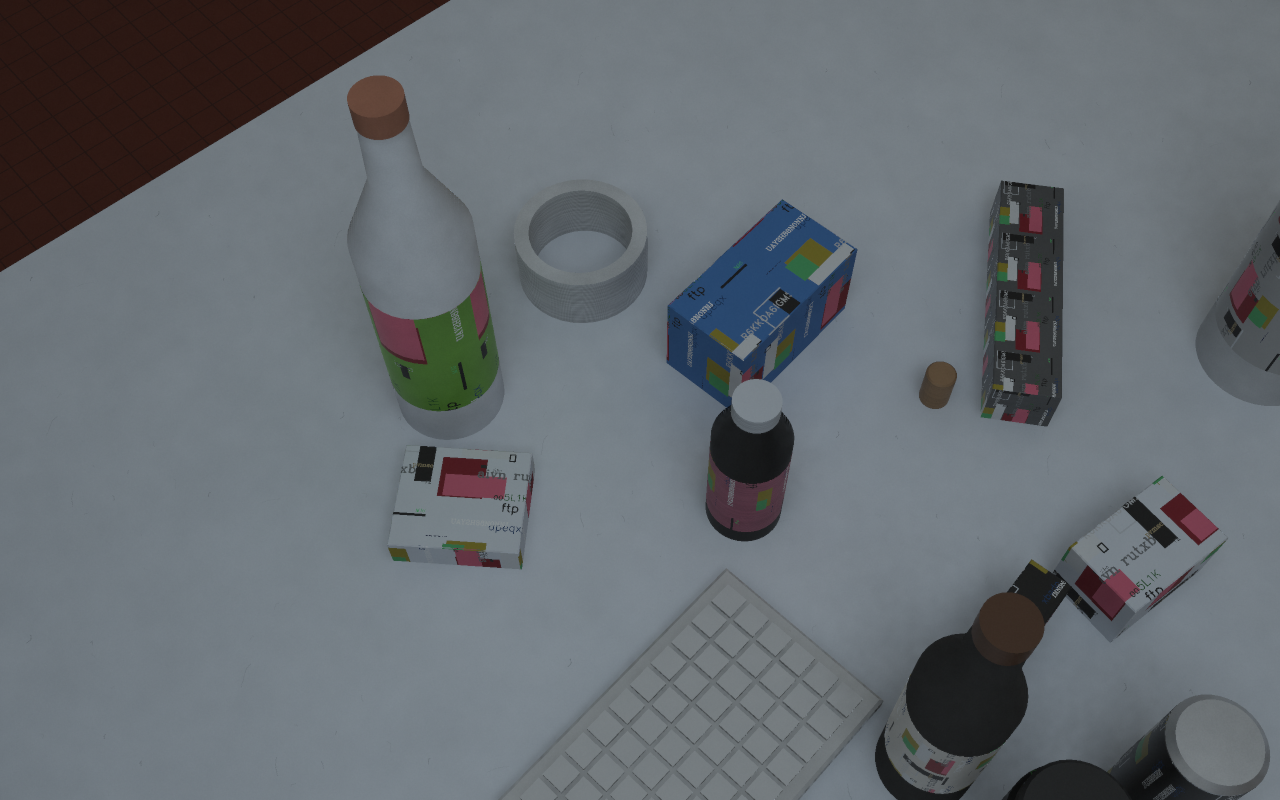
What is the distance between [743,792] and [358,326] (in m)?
0.44

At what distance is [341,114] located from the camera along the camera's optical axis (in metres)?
1.09

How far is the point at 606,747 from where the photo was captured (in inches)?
31.51

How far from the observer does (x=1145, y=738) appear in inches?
28.37

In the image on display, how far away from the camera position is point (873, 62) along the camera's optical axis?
1111mm

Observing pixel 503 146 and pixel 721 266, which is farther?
pixel 503 146

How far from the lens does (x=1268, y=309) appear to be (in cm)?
86.4

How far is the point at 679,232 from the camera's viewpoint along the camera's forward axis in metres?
1.02

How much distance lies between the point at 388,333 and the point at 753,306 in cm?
24.6

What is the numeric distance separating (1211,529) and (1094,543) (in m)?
0.08

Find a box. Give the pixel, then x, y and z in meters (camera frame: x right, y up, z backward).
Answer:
(759, 303), at (0.081, 0.066, -0.895)

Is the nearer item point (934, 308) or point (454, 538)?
point (454, 538)

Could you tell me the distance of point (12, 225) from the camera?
1.86 metres

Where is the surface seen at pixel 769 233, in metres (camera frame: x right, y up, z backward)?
(0.091, 0.117, -0.925)

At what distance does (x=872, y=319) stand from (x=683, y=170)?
0.656ft

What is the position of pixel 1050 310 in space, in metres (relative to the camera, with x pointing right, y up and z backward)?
(0.290, 0.063, -0.931)

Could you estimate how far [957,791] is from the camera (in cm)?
76.0

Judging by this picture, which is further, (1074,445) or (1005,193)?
(1005,193)
